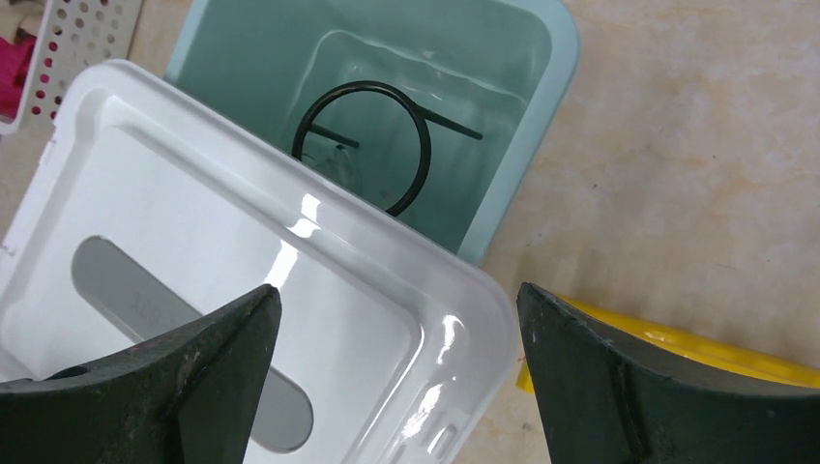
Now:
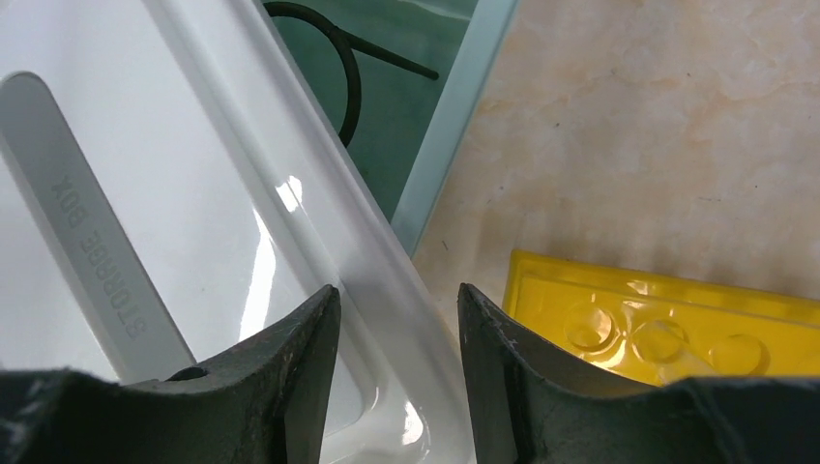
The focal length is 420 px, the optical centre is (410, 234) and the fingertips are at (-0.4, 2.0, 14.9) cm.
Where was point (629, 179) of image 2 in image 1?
[655, 240]
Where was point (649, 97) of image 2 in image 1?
[678, 172]
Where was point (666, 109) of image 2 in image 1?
[693, 184]
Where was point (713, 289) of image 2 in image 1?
[724, 347]
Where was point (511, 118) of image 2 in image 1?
[554, 175]
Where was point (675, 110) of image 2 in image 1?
[700, 186]
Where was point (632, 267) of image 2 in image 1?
[652, 319]
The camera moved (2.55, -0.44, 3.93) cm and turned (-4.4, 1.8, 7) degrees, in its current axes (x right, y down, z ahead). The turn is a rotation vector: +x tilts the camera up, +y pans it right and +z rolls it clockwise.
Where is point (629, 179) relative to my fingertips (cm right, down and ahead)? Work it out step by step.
Match in image 1: (655, 240)
Lens distortion: small
Corrected for the turn = (655, 240) rotated by (4.4, -1.8, -7) degrees = (636, 179)
Disparity in x = 636 - 629 = 7 px, too small to triangulate
Estimated depth ≈ 26.8 cm
Right of the camera ≈ 14.2 cm
Down from the camera ≈ -3.6 cm
From the fingertips = (right, down, depth) - fingertips = (14.2, -3.6, 26.8) - (-0.4, 2.0, 14.9) = (14.6, -5.6, 11.9) cm
Between the fingers? no
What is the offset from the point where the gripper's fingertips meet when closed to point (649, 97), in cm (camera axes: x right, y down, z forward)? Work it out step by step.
Match in image 1: (678, 172)
Lens distortion: small
Corrected for the turn = (678, 172) rotated by (4.4, -1.8, -7) degrees = (653, 109)
Disparity in y = 109 - 97 = 12 px
Pixels from centre = 109 - 234 = -125 px
Depth = (focal length × move down - pixels from centre × move ahead) / disparity = (420 × (-0.44) - (-125) × 3.93) / 12 = (-184.8 - (-491.25)) / 12 = 306.45 / 12 = 25.5 cm
Right of the camera ≈ 14.7 cm
Down from the camera ≈ -8.5 cm
From the fingertips = (right, down, depth) - fingertips = (14.7, -8.5, 25.5) - (-0.4, 2.0, 14.9) = (15.1, -10.5, 10.6) cm
Between the fingers? no
